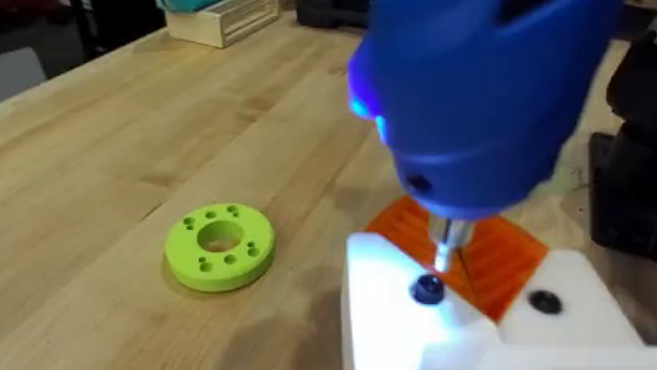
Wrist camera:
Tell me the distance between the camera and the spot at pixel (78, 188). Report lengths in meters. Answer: 0.448 meters
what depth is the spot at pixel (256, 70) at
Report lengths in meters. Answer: 0.678 meters
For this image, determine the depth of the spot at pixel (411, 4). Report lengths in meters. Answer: 0.081 meters
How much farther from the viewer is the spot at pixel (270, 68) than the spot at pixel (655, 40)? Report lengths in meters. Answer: 0.313 meters
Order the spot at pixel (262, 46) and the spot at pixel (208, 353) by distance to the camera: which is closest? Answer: the spot at pixel (208, 353)
